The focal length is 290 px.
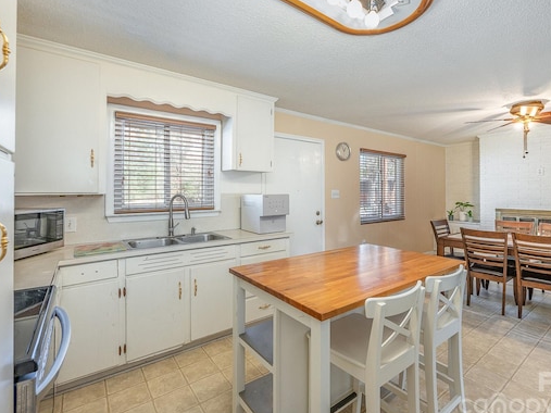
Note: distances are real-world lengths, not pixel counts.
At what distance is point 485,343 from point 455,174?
4191mm

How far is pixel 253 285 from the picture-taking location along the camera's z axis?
1476 millimetres

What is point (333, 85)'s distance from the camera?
2724 mm

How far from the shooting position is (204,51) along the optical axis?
2.17 meters

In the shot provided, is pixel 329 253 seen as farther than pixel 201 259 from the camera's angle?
No

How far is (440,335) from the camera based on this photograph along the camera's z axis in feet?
4.44

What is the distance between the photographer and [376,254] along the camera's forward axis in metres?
1.98

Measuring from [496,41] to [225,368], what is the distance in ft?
10.0

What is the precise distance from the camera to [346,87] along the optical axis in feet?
9.09

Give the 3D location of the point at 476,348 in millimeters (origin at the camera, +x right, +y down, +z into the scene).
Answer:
(1713, 1206, 2271)

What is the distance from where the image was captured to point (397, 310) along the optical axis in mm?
1130

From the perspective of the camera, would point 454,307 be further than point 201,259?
No

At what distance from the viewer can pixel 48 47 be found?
83.4 inches

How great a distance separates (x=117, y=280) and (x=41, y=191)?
0.79 m

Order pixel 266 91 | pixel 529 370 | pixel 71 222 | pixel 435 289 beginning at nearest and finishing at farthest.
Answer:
pixel 435 289
pixel 529 370
pixel 71 222
pixel 266 91

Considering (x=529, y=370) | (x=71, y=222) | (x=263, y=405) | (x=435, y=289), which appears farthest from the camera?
(x=71, y=222)

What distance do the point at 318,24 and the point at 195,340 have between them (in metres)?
2.57

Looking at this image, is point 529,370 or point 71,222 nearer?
point 529,370

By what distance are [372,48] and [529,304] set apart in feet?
11.0

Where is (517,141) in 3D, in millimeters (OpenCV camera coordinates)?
(4067, -1083, 4382)

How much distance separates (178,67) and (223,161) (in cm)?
96

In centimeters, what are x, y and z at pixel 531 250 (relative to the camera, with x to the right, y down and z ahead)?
(251, 43, 255)

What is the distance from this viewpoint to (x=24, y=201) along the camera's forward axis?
2.35 m
